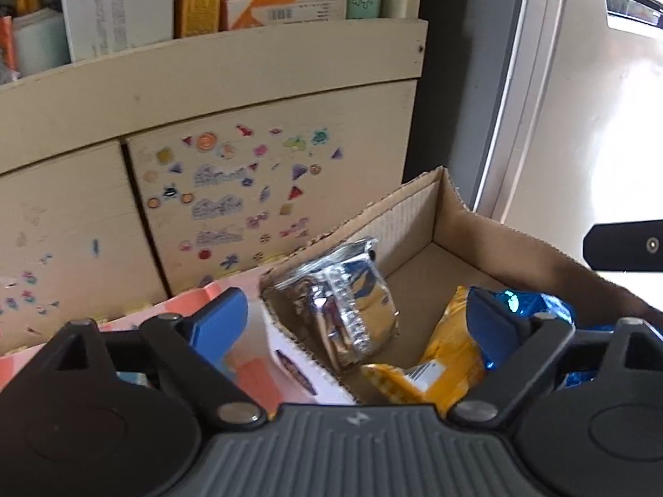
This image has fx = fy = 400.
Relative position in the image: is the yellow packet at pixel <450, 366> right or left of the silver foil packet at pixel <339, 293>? Right
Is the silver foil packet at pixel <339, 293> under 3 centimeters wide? Nope
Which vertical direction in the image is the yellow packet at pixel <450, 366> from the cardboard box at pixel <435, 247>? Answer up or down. Down
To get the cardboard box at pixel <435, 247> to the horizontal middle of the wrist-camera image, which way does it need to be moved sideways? Left
